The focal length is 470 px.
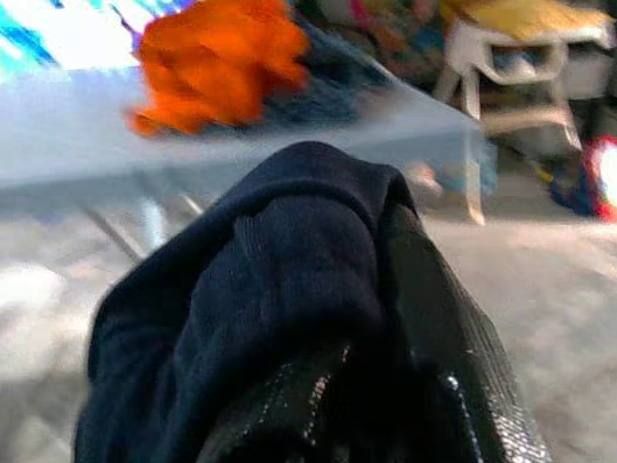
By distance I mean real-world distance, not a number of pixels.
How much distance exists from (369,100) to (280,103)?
125 millimetres

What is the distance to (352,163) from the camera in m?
0.093

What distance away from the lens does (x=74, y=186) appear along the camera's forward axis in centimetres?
50.2

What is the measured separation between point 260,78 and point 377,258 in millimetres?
496

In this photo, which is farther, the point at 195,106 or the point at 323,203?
the point at 195,106

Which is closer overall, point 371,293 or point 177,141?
point 371,293

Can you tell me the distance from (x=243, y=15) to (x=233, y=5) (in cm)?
2.5

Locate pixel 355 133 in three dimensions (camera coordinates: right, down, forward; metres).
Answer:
(0.051, -0.109, 0.528)

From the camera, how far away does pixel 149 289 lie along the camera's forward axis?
112 millimetres

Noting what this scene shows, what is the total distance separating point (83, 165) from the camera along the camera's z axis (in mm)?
495

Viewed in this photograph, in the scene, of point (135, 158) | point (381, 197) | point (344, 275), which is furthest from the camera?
point (135, 158)

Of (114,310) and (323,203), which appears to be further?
(114,310)

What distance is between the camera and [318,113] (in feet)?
1.843

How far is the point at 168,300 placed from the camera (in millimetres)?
111

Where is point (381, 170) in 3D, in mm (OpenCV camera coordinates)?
(15, -12, 96)

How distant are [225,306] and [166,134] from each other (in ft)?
1.721

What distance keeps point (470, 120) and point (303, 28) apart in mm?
256

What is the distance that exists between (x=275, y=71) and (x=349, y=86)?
0.095 meters

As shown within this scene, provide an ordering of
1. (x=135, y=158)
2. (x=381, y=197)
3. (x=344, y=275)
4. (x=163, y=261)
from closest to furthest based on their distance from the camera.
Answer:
(x=344, y=275) < (x=381, y=197) < (x=163, y=261) < (x=135, y=158)

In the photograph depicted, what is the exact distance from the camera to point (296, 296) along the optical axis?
0.061 meters

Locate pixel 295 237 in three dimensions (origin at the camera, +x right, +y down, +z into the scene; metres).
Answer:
(-0.002, 0.001, 0.067)

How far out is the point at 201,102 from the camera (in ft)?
1.775

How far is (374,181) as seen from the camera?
0.300ft
